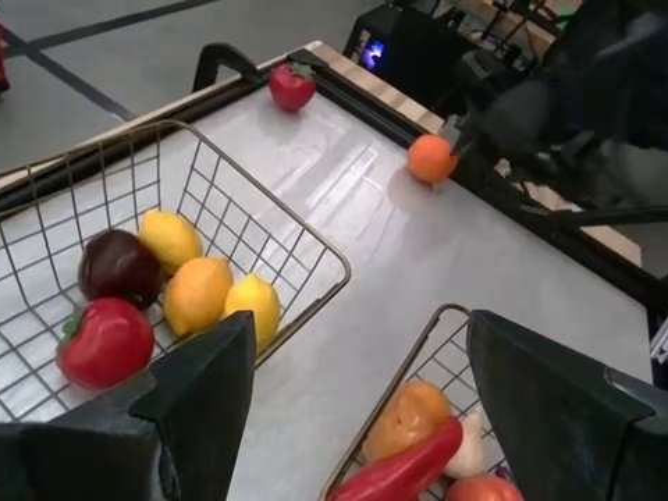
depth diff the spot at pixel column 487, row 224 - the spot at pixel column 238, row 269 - 25.3 cm.
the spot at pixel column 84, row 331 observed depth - 31.5 cm.
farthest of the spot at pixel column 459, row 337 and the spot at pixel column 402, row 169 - The spot at pixel column 402, row 169.
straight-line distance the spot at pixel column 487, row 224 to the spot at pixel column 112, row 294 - 58.2 cm.
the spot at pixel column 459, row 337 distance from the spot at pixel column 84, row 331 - 41.0 cm.
